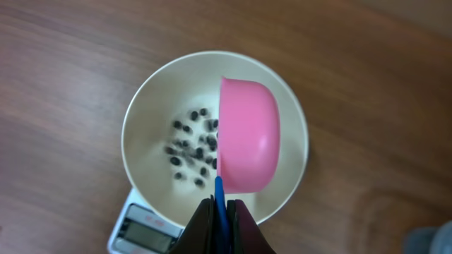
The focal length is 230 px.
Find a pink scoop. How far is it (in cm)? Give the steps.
Location: (248, 127)
Endpoints: (246, 192), (251, 81)
Size in the image = √((251 − 246)² + (192 − 81)²) = 111 px
Actual size ≈ 6.1 cm
Depth = focal length × actual size / size in the image = 230 × 6.1 / 111 = 12.6 cm
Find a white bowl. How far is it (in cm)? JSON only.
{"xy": [179, 89], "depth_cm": 25.6}
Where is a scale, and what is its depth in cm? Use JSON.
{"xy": [145, 235], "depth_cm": 26.1}
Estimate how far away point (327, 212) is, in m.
0.299
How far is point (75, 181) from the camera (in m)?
0.287
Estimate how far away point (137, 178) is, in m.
0.203
